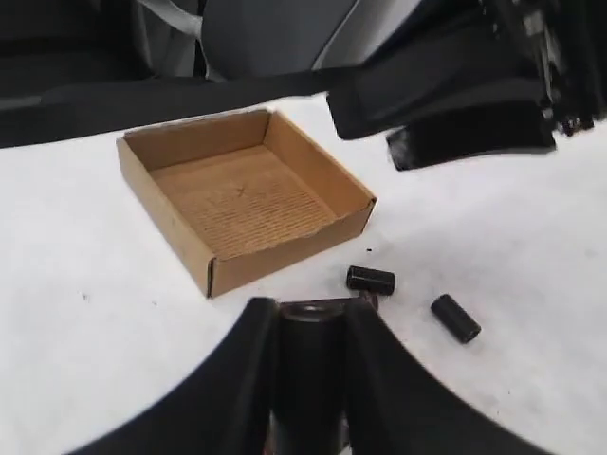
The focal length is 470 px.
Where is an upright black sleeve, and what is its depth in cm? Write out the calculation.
Position in the image: (305, 379)
Edge pixels: (276, 374), (344, 379)
Size in pixels = √((344 - 276)² + (379 - 374)²) = 68 px
True size ≈ 1.5 cm
Depth = focal length × true size / size in pixels = 470 × 1.5 / 68 = 10.4 cm
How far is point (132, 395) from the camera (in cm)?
27.1
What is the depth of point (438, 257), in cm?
43.4
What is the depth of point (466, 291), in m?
0.40
